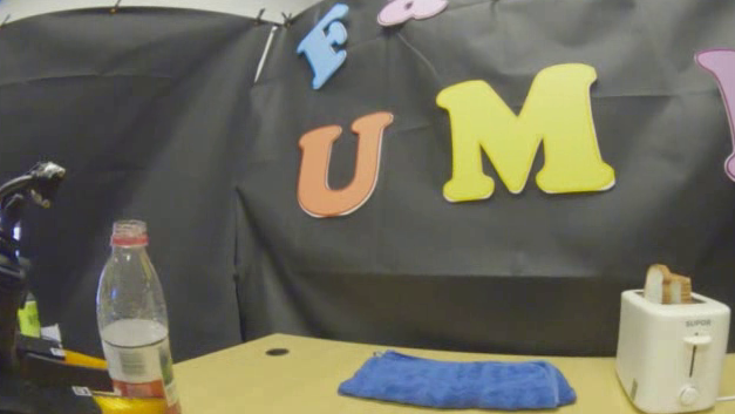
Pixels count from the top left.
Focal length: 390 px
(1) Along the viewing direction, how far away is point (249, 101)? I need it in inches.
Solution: 53.4 inches
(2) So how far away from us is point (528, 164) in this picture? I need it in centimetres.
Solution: 68.0 centimetres
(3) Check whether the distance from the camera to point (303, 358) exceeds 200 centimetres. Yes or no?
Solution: no
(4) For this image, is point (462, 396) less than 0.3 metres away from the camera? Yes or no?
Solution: no
